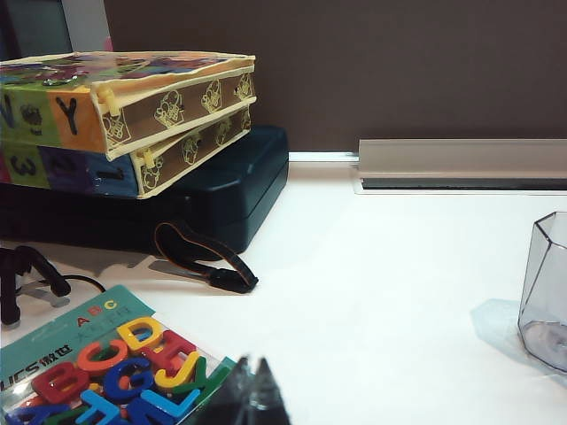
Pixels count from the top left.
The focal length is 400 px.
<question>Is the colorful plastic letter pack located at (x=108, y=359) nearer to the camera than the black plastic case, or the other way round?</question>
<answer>the colorful plastic letter pack</answer>
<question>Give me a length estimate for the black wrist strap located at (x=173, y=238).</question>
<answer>4.8 inches</answer>
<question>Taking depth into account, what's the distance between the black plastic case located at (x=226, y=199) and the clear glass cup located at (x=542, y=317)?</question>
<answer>11.7 inches</answer>
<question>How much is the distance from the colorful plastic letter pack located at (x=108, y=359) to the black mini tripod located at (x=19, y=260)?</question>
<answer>7.4 inches</answer>
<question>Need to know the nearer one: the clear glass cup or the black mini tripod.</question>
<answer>the clear glass cup</answer>
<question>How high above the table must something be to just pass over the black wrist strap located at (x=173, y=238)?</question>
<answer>2.2 inches</answer>
